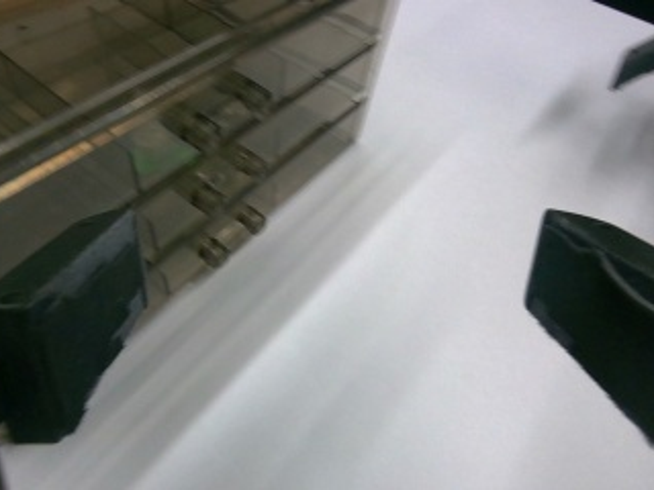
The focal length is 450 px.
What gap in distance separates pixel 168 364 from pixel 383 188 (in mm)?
151

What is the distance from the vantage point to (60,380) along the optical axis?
6.3 cm

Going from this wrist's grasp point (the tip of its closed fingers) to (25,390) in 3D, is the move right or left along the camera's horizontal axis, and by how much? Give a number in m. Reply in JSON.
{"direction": "left", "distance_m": 0.048}

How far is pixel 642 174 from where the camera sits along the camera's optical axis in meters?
0.307

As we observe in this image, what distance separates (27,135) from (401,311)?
166 mm

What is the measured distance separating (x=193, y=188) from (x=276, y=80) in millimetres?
52

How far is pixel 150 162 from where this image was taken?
5.35 inches

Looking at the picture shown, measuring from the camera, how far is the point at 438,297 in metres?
0.223

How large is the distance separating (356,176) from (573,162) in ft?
0.501

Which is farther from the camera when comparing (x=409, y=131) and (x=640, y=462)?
(x=409, y=131)

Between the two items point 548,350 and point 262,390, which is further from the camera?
point 548,350

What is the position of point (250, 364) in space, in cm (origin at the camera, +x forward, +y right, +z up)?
(18.7, -3.3, -5.1)

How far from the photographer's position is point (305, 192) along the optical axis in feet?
0.816

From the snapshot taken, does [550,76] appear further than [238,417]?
Yes

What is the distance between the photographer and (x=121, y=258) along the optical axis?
82 millimetres

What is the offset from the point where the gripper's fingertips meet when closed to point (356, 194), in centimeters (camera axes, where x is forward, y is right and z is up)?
(14.2, 1.2, 3.1)

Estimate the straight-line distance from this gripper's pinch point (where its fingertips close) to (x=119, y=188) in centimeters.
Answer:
7.2

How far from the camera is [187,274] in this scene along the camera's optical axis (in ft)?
0.639

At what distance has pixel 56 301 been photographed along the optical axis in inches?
2.48

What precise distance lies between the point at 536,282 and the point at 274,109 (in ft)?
0.413

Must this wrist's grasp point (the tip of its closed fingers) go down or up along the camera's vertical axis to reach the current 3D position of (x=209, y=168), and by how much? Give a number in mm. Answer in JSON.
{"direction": "up", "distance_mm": 31}

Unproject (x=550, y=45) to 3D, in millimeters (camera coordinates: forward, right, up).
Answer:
(392, 194, 173)

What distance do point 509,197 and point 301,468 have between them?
197 millimetres

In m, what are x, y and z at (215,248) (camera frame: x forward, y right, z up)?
(0.194, -0.049, -0.001)

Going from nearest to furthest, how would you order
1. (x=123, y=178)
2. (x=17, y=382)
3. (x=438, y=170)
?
(x=17, y=382), (x=123, y=178), (x=438, y=170)

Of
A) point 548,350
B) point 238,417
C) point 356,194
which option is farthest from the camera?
point 356,194

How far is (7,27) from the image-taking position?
0.627 feet
